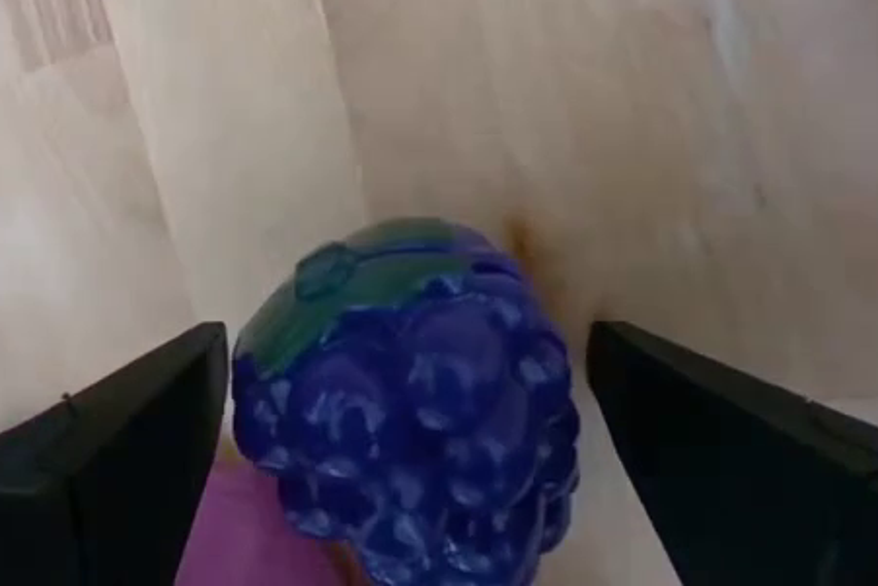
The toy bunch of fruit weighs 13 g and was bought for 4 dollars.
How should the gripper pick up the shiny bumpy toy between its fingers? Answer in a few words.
Squeeze gently from both sides
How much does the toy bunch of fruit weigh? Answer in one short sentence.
The toy bunch of fruit weighs 13 g.
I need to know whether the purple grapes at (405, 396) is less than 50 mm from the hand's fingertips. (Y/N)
Y.
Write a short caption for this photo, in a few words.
Gripper closing in on toy grapes
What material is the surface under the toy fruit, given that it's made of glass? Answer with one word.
Wood
